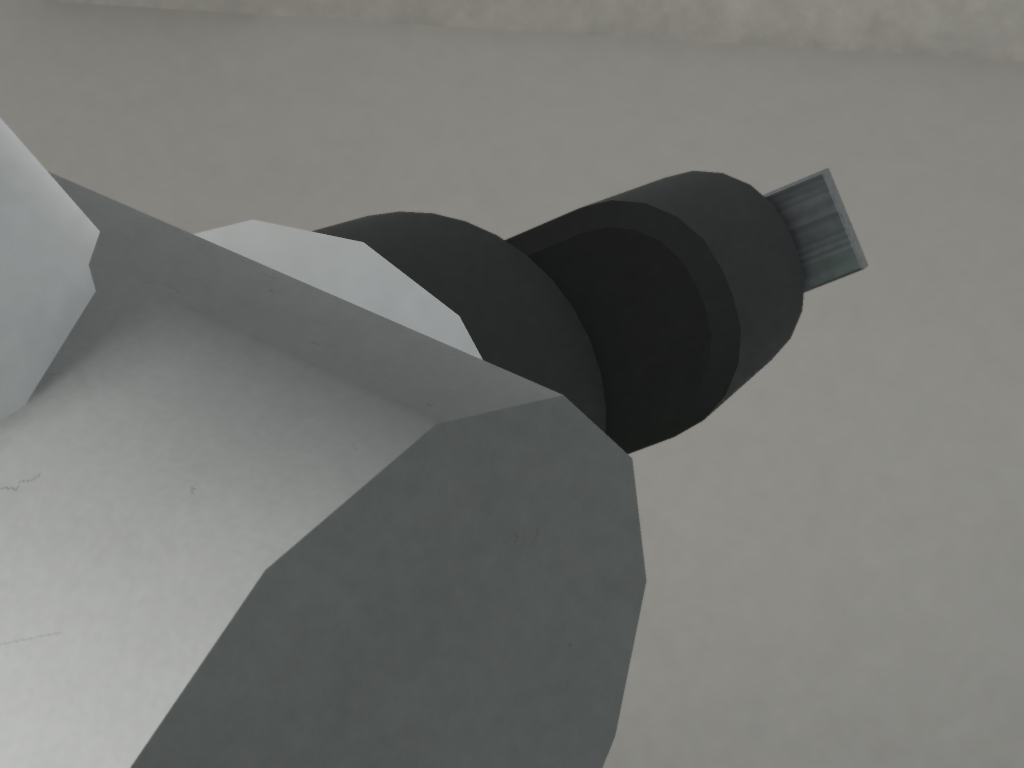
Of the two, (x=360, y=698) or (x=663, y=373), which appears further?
(x=663, y=373)

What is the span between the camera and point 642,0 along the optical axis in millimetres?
3149

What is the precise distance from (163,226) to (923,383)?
2317 millimetres

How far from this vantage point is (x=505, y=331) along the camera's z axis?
27.7 centimetres

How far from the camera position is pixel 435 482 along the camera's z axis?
0.534 ft

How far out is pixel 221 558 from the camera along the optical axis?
5.77 inches

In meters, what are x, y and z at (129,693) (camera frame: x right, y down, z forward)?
(-0.028, 0.023, 0.143)

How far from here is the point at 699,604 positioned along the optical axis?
2119mm

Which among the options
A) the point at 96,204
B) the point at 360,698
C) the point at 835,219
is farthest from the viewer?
the point at 835,219

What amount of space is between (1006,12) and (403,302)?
118.81 inches

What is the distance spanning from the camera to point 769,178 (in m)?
2.84

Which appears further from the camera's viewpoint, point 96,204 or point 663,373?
point 663,373

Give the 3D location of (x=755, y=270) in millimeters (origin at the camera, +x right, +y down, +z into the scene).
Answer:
(41, -19, 321)

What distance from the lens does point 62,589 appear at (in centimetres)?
14.9

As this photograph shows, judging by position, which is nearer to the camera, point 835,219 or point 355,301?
point 355,301

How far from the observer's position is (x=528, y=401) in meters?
0.17

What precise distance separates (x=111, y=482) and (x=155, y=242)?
44 mm

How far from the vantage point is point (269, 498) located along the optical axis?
0.497 feet

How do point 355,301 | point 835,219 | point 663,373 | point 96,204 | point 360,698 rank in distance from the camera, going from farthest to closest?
point 835,219
point 663,373
point 355,301
point 96,204
point 360,698

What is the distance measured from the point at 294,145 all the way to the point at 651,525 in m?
0.98

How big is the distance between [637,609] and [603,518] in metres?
0.02

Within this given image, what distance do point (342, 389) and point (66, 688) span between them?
3.5 cm

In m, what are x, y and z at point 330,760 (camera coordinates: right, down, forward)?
(-0.016, 0.032, 0.165)
